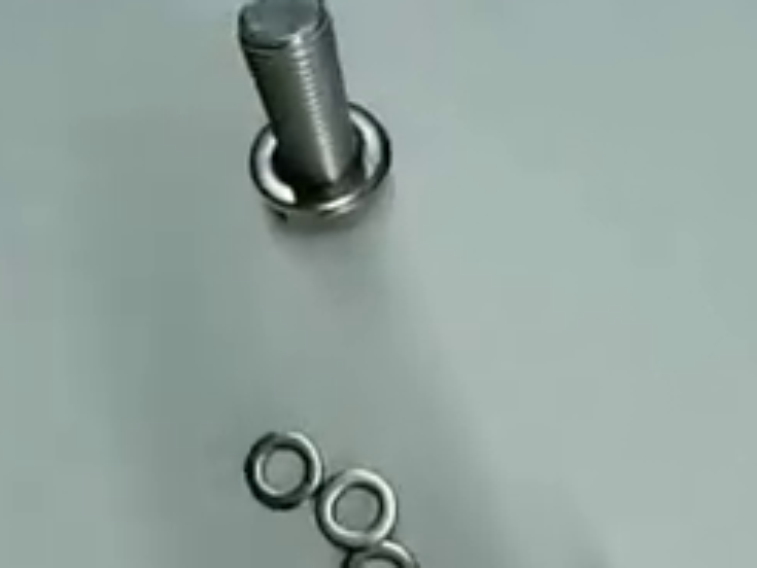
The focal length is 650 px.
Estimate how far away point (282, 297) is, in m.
0.169
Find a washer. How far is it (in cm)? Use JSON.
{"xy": [282, 498], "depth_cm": 15.2}
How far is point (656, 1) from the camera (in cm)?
19.5
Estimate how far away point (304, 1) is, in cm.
11.5
